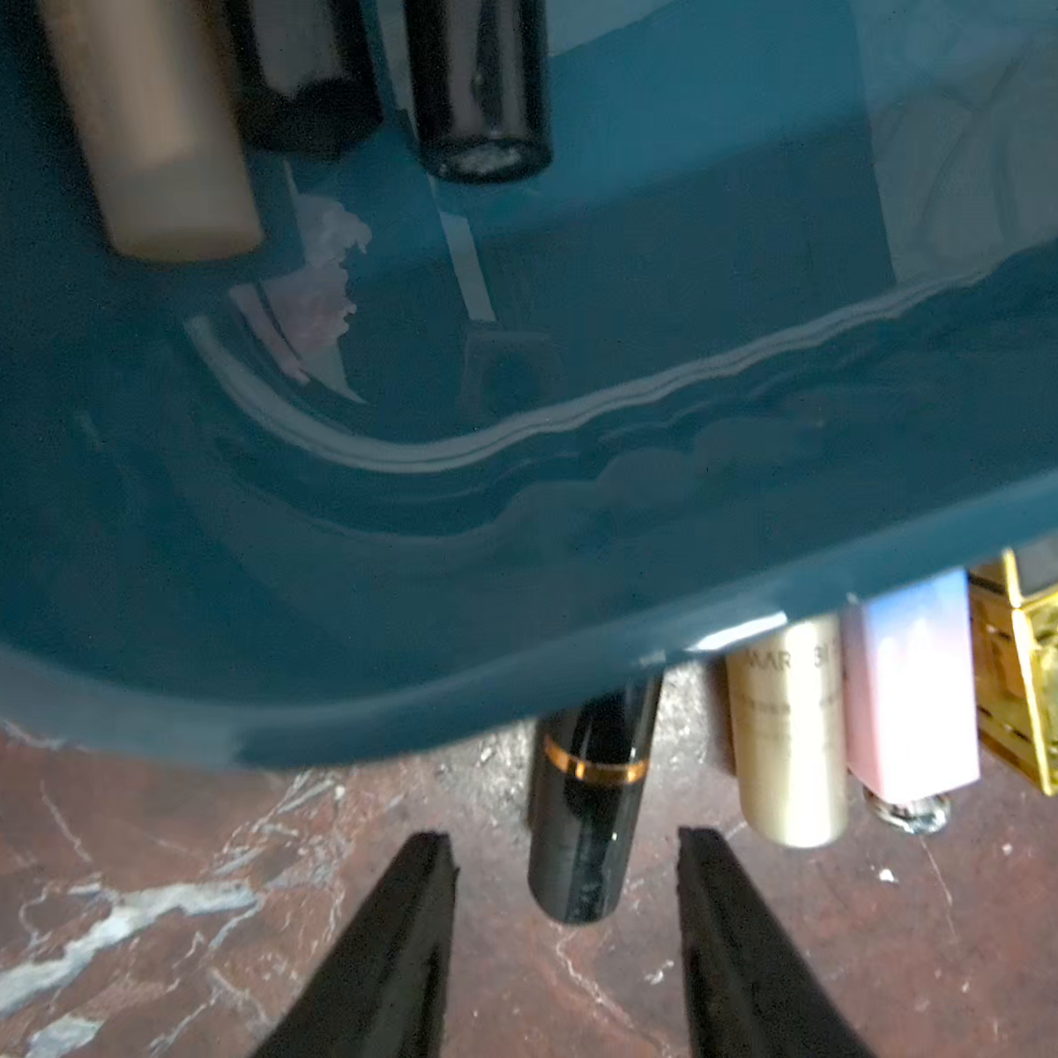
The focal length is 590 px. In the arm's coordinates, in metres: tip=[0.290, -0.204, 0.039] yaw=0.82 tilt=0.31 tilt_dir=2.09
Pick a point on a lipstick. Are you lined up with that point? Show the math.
Lipstick: pixel (594, 740)
Going straight down, the gripper lands at: (558, 809)
Offset right in the picture ≈ 0.007 m
Offset up in the picture ≈ 0.013 m
Picture right, in the arm's axes = (cos(yaw), sin(yaw)) = (cos(0.82), sin(0.82)) = (0.682, 0.731)
Picture up, in the arm's axes = (-sin(yaw), cos(yaw)) = (-0.731, 0.682)
Move = offset right · picture right + offset up · picture up = 0.007 · (0.682, 0.731) + 0.013 · (-0.731, 0.682) = (-0.005, 0.014) m
New position = tip + move = (0.290, -0.204) + (-0.005, 0.014) = (0.285, -0.190) m
Distance to move = √((-0.005)² + 0.014²) = 0.015 m
Lined up (within 0.02 m)? 0.015 < 0.02, so yes
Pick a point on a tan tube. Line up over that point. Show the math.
Tan tube: pixel (136, 53)
Going straight down, the gripper lands at: (558, 809)
Offset right in the picture ≈ -0.055 m
Offset up in the picture ≈ 0.110 m
Picture right, in the arm's axes = (cos(yaw), sin(yaw)) = (cos(0.82), sin(0.82)) = (0.682, 0.731)
Picture up, in the arm's axes = (-sin(yaw), cos(yaw)) = (-0.731, 0.682)
Move = offset right · picture right + offset up · picture up = -0.055 · (0.682, 0.731) + 0.110 · (-0.731, 0.682) = (-0.118, 0.035) m
New position = tip + move = (0.290, -0.204) + (-0.118, 0.035) = (0.172, -0.169) m
Distance to move = √((-0.118)² + 0.035²) = 0.123 m
Lined up already (within 0.02 m)? 0.123 ≥ 0.02, so no
